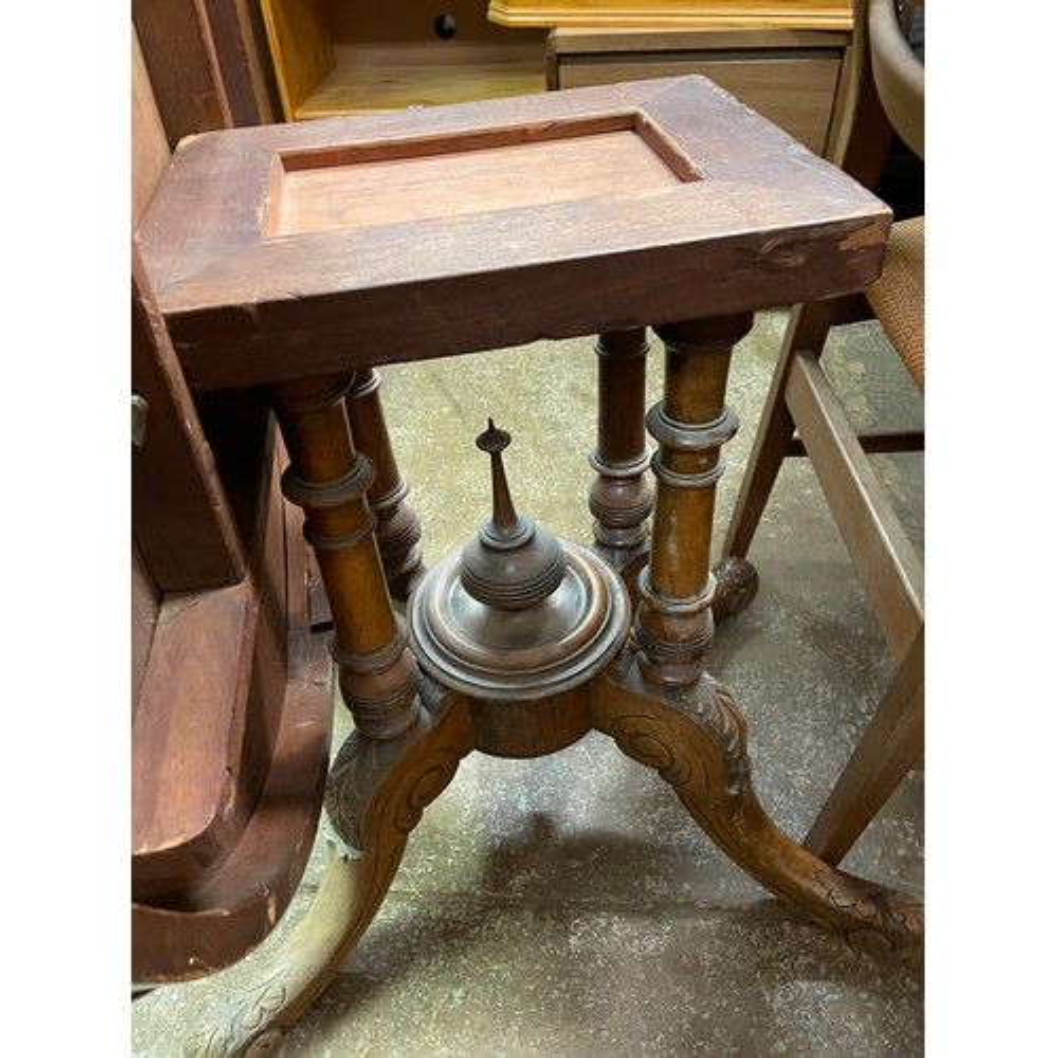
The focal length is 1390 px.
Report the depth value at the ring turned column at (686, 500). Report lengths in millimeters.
1104 millimeters

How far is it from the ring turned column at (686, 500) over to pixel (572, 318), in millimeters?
250 millimeters

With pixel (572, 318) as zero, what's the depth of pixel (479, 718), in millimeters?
352 millimeters

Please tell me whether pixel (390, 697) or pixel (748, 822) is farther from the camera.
Pixel (748, 822)

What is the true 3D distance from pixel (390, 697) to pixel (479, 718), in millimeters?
114 millimeters

